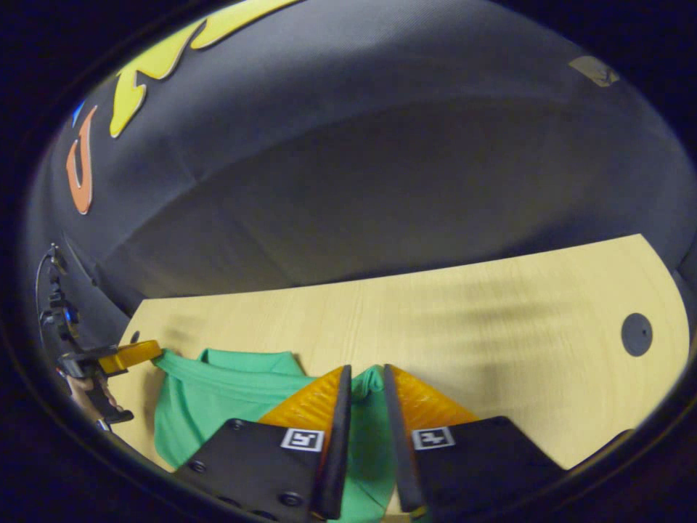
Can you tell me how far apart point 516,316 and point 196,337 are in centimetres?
39.9

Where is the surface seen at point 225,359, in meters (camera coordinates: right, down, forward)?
(-0.144, 0.126, 0.219)

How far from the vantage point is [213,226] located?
228 millimetres

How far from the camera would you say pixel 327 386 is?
4.28 inches

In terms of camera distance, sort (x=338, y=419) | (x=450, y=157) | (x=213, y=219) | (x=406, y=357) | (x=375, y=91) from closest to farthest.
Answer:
(x=338, y=419) < (x=375, y=91) < (x=450, y=157) < (x=406, y=357) < (x=213, y=219)

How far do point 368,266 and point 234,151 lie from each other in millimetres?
188

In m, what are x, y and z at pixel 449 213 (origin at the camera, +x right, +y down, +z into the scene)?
(0.088, -0.049, 0.188)

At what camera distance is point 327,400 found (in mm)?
94

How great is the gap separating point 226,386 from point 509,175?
35.0 centimetres

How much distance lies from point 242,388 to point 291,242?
17.9cm

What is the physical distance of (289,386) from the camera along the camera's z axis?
6.76 inches

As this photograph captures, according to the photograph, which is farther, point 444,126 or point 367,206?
point 367,206

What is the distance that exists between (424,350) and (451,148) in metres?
0.181

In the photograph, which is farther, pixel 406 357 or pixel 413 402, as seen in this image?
pixel 406 357

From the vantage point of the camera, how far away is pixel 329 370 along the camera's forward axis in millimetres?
184

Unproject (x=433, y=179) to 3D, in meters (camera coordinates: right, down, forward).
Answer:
(0.066, -0.074, 0.165)

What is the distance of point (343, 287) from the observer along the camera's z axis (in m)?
0.264

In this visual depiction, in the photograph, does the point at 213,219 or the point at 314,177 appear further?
the point at 213,219

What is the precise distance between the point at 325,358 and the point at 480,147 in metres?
0.239

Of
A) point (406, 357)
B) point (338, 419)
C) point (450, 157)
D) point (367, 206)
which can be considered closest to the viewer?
point (338, 419)

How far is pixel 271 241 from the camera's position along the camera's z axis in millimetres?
238

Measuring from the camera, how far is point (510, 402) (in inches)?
4.11

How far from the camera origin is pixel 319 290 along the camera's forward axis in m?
0.272
